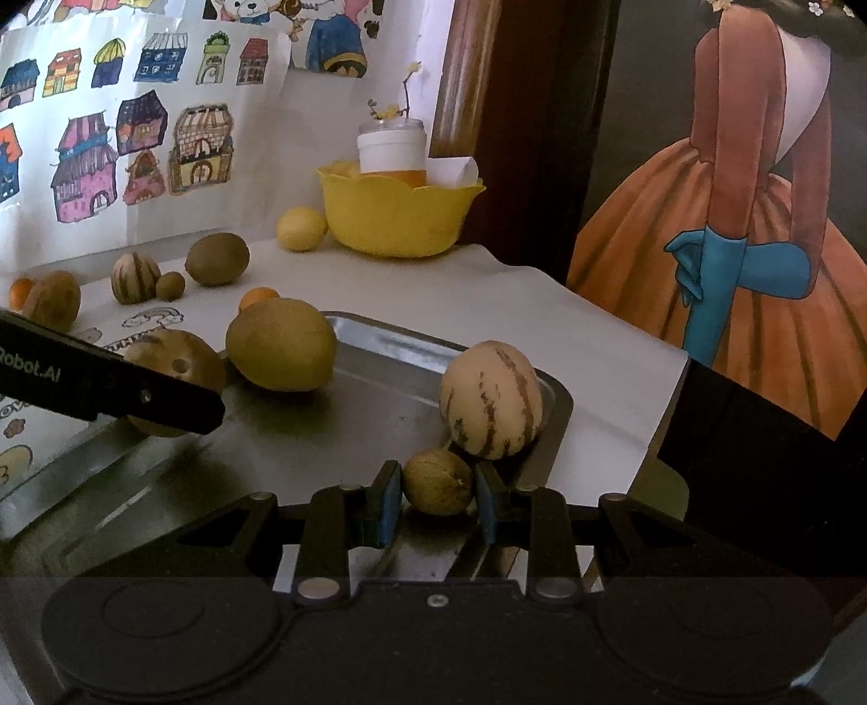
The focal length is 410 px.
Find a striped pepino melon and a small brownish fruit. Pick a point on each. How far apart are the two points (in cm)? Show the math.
Striped pepino melon: at (491, 399), depth ≈ 17.7 cm
Small brownish fruit: at (438, 488), depth ≈ 13.7 cm
Offset across the image ≈ 3.7 cm
Depth offset = 17.7 - 13.7 = 4.0 cm
Straight-line distance = √(offset across the image² + depth offset²) = √(3.7² + 4.0²) = 5.4 cm
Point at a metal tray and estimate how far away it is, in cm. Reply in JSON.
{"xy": [336, 434], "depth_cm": 20.6}
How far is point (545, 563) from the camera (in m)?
0.063
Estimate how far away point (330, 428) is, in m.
0.210
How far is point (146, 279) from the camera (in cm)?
29.5
